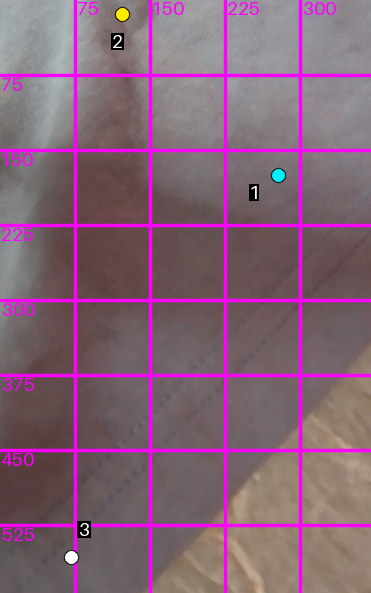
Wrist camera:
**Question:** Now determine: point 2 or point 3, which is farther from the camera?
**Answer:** Point 2.

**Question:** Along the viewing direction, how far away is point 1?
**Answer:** 0.107 m.

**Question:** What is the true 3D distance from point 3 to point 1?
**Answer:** 0.105 m.

